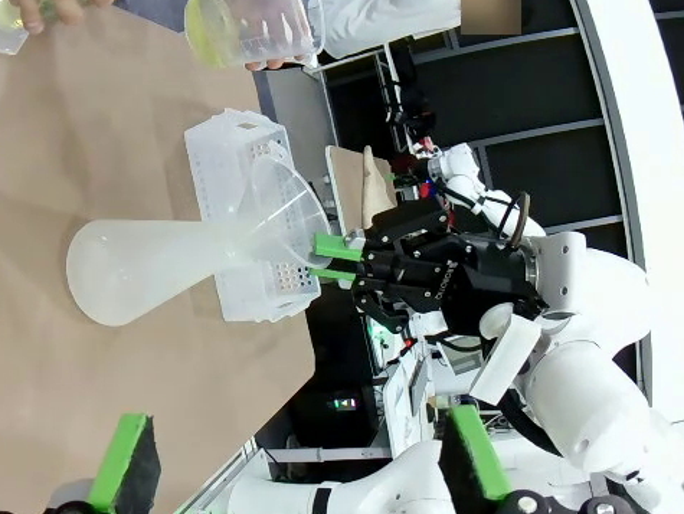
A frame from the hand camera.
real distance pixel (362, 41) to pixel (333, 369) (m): 1.5
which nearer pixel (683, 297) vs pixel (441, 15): pixel (441, 15)
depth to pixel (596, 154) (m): 4.3
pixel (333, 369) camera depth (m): 2.0
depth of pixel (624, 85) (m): 4.0
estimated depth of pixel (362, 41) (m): 2.4
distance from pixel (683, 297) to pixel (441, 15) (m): 3.5
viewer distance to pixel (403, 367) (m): 2.1
